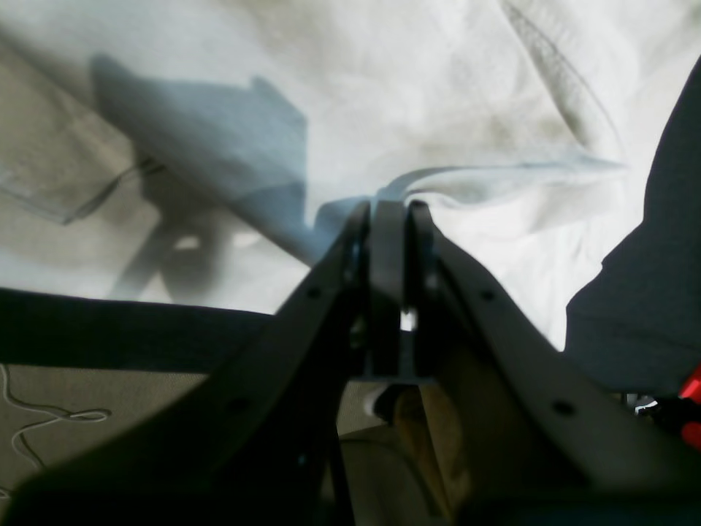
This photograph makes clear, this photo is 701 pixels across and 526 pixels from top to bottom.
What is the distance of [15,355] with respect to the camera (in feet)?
0.47

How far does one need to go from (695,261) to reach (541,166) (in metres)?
0.14

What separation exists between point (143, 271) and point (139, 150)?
40 millimetres

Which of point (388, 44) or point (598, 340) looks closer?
point (388, 44)

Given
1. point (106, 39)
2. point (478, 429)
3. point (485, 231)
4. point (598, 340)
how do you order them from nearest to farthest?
point (478, 429)
point (106, 39)
point (485, 231)
point (598, 340)

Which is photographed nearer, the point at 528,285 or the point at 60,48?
the point at 60,48

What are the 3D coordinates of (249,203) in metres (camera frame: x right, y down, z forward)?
(-0.029, -0.018, 0.122)

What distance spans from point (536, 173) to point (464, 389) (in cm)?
8.6

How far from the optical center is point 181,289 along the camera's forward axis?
145 millimetres

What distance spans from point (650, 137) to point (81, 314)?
22.0 centimetres

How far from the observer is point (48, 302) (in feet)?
0.45

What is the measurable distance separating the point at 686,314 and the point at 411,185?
201mm

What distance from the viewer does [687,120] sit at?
0.486 feet

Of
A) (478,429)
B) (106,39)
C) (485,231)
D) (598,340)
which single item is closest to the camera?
(478,429)

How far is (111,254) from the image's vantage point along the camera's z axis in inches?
5.28

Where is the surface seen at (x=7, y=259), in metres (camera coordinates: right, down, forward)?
(-0.099, -0.001, 0.129)

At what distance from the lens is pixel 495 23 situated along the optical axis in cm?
10.9

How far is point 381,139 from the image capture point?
12.1 centimetres

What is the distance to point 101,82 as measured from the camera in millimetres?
108

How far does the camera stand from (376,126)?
11.8 cm

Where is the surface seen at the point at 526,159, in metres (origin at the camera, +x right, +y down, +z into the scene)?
(0.059, -0.035, 0.128)

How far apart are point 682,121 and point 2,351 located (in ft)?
0.86

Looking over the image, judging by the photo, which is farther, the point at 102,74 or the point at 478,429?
the point at 102,74
